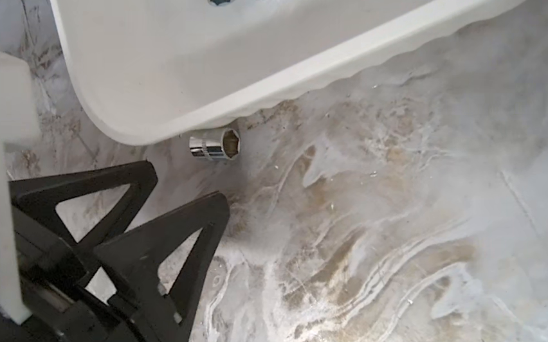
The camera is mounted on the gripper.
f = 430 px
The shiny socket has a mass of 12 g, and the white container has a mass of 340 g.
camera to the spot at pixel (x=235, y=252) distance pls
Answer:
around 27.2 centimeters
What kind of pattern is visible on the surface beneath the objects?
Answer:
Swirling, marble-like veins
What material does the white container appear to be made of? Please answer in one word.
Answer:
Plastic
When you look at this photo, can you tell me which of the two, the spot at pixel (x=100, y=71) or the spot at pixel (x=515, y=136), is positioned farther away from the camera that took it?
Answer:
the spot at pixel (x=100, y=71)
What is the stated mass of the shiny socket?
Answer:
12 g
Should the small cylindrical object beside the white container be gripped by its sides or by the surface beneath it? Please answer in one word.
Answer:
Sides
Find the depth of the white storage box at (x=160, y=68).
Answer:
around 29.0 centimeters
